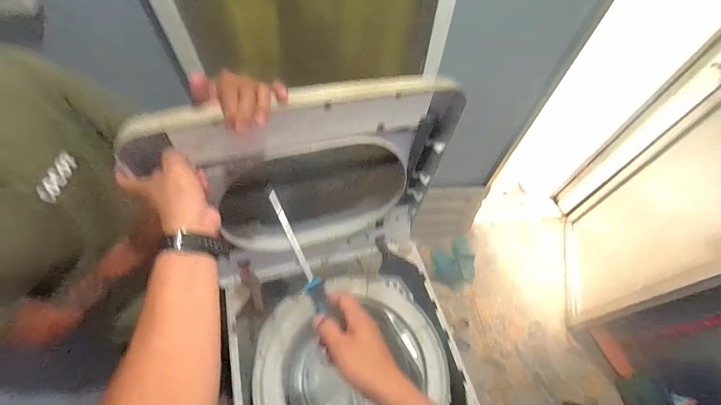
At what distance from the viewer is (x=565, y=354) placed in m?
1.488

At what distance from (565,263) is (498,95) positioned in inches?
48.31

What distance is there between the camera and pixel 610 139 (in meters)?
1.483

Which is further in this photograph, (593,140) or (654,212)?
(593,140)

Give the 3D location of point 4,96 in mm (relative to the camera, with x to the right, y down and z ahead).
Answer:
(-447, -133, 399)

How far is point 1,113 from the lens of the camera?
403mm

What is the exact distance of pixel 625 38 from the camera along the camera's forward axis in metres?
1.380

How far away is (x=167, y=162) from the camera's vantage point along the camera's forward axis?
0.387 m

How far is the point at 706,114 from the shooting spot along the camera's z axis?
106.8cm

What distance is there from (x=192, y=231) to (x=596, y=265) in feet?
6.135

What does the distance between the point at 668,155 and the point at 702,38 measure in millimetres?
406

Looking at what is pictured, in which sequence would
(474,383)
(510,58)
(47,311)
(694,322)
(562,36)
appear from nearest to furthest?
(47,311)
(562,36)
(510,58)
(694,322)
(474,383)

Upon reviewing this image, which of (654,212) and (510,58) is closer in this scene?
(510,58)

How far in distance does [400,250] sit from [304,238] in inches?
10.48

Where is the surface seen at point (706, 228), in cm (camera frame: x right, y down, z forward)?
(111.6, 8.5, 102.4)

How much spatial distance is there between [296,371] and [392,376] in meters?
0.852

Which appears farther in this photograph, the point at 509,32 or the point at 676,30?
the point at 676,30

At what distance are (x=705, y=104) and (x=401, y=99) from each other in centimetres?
128.9

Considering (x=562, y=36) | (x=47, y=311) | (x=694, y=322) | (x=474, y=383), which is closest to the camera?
(x=47, y=311)

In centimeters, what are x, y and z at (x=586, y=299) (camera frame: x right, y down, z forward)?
(113.2, 48.8, 159.4)

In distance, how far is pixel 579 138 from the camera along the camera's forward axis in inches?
65.51

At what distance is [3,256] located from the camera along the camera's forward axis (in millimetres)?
447

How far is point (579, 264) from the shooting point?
170.7cm
